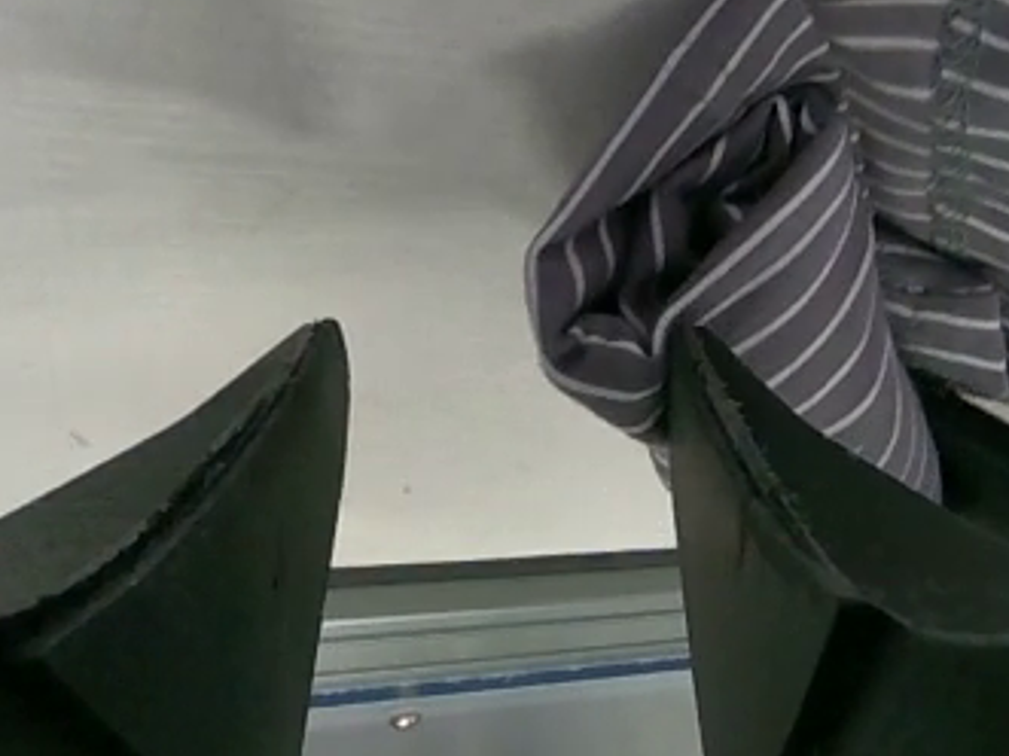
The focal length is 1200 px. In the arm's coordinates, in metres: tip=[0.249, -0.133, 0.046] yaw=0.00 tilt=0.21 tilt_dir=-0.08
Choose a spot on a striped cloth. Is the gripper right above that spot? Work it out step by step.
Striped cloth: at (839, 181)
Going straight down, the gripper lands at: (467, 132)
Error right in the image ≈ 0.047 m
Error up in the image ≈ 0.005 m, ignoring height (the point only appears below the landing spot because of the viewpoint)
Image right, in the arm's axes = (cos(yaw), sin(yaw)) = (cos(0.00), sin(0.00)) = (1.000, 0.000)
Image up, in the arm's axes = (-sin(yaw), cos(yaw)) = (0.000, 1.000)
Move = error right × image right + error up × image up = 0.047 × (1.000, 0.000) + 0.005 × (0.000, 1.000) = (0.047, 0.005) m
New position = tip + move = (0.249, -0.133) + (0.047, 0.005) = (0.296, -0.128) m
Distance to move = √(0.047² + 0.005²) = 0.047 m
Lined up (within 0.02 m)? 0.047 ≥ 0.02, so no
